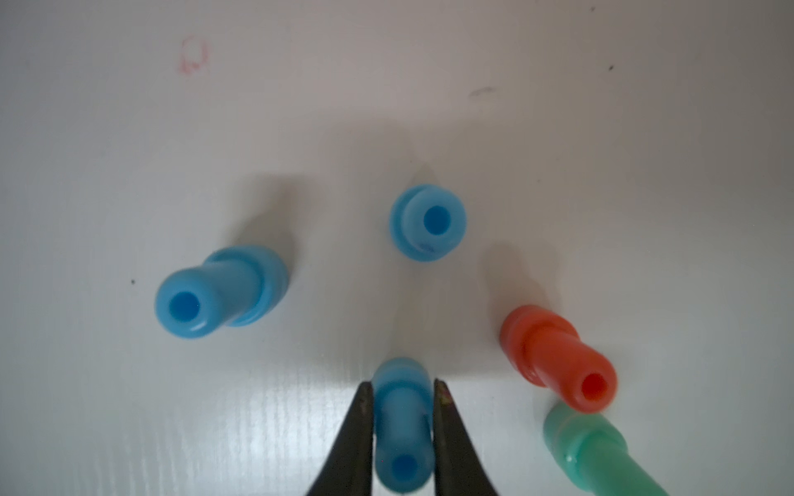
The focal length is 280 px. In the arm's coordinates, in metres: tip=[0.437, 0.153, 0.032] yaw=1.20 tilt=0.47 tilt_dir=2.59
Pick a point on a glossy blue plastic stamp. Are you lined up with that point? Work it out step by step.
Glossy blue plastic stamp: at (402, 430)
Spot straight below the gripper: (405, 401)
Offset right in the picture ~ -0.002 m
Offset up in the picture ~ -0.002 m
Picture right, in the arm's axes = (cos(yaw), sin(yaw)) = (cos(1.20), sin(1.20)) = (0.362, 0.932)
Picture up, in the arm's axes = (-sin(yaw), cos(yaw)) = (-0.932, 0.362)
Move = offset right * picture right + offset up * picture up = -0.002 * (0.362, 0.932) + (-0.002) * (-0.932, 0.362) = (0.001, -0.003) m
Target = tip + move = (0.437, 0.153) + (0.001, -0.003) = (0.438, 0.150) m
Distance to move = sqrt(0.001**2 + (-0.003)**2) = 0.003 m
Lined up (within 0.02 m)? 0.003 < 0.02, so yes
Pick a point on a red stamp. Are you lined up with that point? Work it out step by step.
Red stamp: at (556, 356)
Spot straight below the gripper: (405, 401)
Offset right in the picture ~ 0.051 m
Offset up in the picture ~ 0.015 m
Picture right, in the arm's axes = (cos(yaw), sin(yaw)) = (cos(1.20), sin(1.20)) = (0.362, 0.932)
Picture up, in the arm's axes = (-sin(yaw), cos(yaw)) = (-0.932, 0.362)
Move = offset right * picture right + offset up * picture up = 0.051 * (0.362, 0.932) + 0.015 * (-0.932, 0.362) = (0.004, 0.053) m
Target = tip + move = (0.437, 0.153) + (0.004, 0.053) = (0.441, 0.206) m
Distance to move = sqrt(0.004**2 + 0.053**2) = 0.053 m
Lined up (within 0.02 m)? 0.053 >= 0.02, so no
